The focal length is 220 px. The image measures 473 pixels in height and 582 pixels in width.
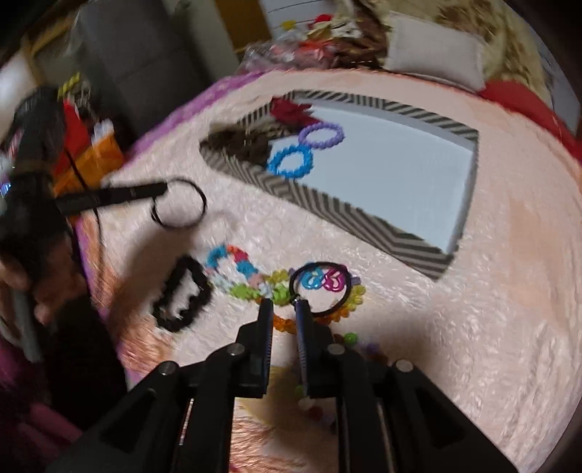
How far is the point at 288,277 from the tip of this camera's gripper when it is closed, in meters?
0.051

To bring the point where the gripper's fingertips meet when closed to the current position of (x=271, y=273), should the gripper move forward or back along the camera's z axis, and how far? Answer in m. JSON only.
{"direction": "forward", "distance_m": 0.055}

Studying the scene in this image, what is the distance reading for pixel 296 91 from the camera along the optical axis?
34.5cm

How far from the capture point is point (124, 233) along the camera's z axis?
0.953 ft

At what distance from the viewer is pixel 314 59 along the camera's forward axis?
25.40 inches

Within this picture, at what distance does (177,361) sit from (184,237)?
0.138 metres

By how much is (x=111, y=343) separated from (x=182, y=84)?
1.559m

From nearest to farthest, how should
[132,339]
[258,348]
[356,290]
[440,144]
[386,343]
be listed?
[258,348], [386,343], [356,290], [132,339], [440,144]

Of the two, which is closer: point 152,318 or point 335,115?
point 152,318

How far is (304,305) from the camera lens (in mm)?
112

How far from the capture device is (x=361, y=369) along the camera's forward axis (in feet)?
0.210

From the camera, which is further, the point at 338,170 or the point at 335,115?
the point at 335,115

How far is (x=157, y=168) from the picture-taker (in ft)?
1.281

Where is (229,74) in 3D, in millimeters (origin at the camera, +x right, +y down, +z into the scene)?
(-389, -1320, 1275)

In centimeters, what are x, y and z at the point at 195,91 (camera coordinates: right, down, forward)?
(-59.1, -109.3, 117.9)

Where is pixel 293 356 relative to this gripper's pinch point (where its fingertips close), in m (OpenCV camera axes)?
(0.007, 0.038, 0.014)

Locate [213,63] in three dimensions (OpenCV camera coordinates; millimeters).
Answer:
(-524, -1435, 1217)

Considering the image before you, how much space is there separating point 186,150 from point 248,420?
1.491ft

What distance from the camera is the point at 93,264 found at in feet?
0.899

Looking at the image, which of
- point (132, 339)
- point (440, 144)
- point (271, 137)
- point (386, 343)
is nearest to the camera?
point (386, 343)

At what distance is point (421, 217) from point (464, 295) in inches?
3.20

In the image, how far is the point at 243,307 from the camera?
173mm

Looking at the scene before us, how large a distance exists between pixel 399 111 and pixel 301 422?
0.377 metres

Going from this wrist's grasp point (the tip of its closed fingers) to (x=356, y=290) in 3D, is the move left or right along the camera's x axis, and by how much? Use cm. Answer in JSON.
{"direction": "right", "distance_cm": 5.5}

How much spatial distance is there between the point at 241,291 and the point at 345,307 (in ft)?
0.274

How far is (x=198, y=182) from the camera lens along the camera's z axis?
30.2cm
